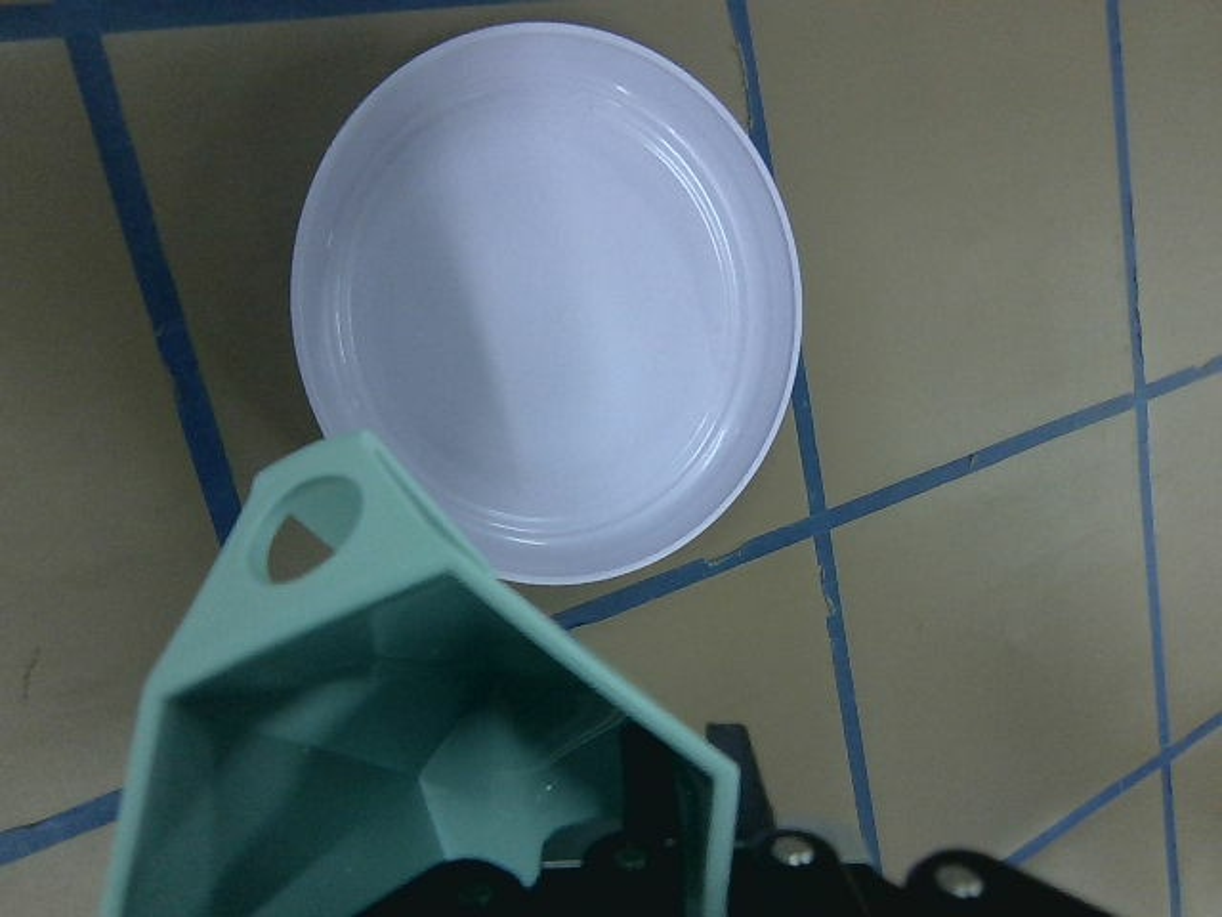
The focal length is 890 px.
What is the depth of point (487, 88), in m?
0.306
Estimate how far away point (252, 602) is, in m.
0.131
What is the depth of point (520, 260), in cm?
32.9
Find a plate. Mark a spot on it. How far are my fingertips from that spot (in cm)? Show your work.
Where the fingertips would meet: at (684, 779), depth: about 16.0 cm
Plate: at (547, 295), depth: about 33.5 cm
Ahead = object depth - fingertip depth = 33.5 - 16.0 = 17.5 cm
Right of the fingertips: about -3.9 cm
Down from the fingertips: about -12.1 cm
Total distance = sqrt(ahead^2 + right^2 + down^2) = sqrt(17.5^2 + (-3.9)^2 + (-12.1)^2) = 21.6 cm
